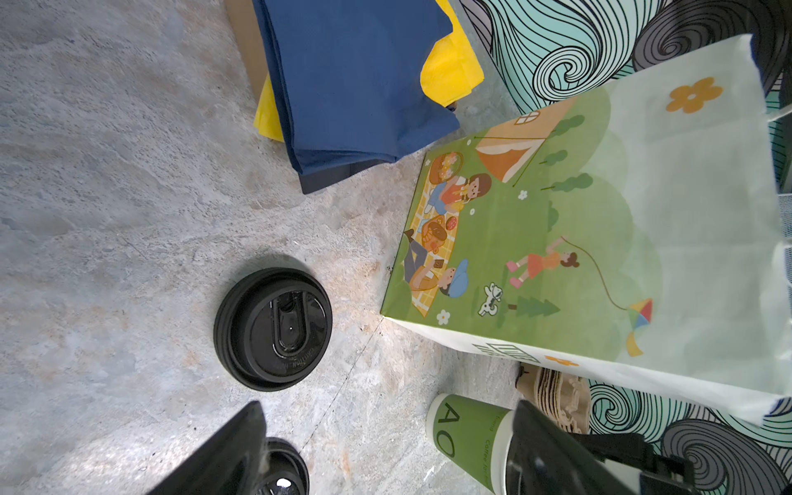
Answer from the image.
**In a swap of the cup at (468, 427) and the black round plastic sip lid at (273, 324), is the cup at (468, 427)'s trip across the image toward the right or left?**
left

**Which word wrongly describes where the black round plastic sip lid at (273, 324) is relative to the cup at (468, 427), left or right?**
right

